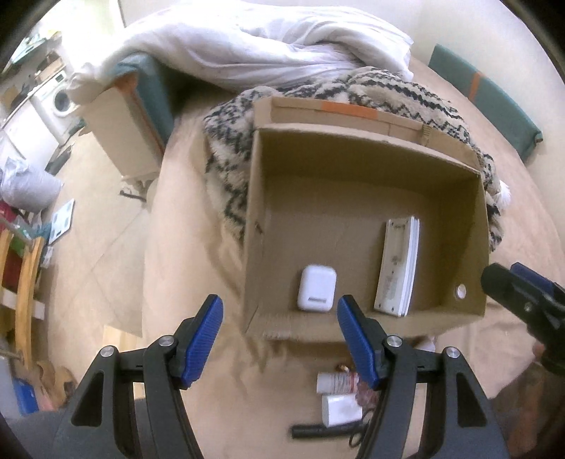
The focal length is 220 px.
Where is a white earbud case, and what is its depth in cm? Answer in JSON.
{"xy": [317, 288], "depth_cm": 24.8}
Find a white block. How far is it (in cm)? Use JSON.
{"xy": [341, 410], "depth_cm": 18.2}
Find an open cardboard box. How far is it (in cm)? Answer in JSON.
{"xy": [456, 318], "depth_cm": 18.6}
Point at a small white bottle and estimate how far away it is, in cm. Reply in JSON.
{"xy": [337, 383], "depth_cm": 19.8}
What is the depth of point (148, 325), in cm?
24.6
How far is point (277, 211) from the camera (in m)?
0.279
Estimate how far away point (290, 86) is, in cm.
43.3
